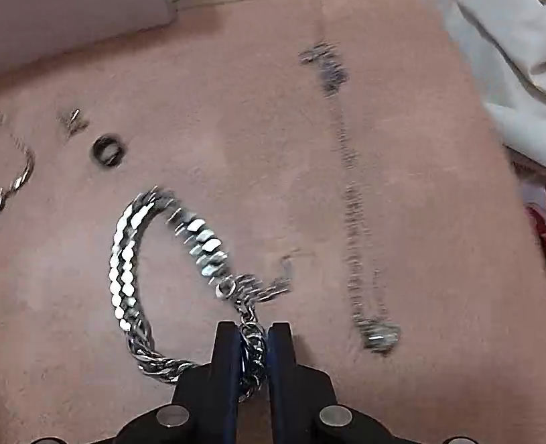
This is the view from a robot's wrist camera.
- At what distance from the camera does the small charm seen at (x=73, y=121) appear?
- 16.5 centimetres
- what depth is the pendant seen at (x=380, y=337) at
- 13.4 centimetres
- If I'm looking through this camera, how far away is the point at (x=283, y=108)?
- 16.5 centimetres
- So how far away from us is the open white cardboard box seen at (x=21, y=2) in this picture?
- 14.1 centimetres
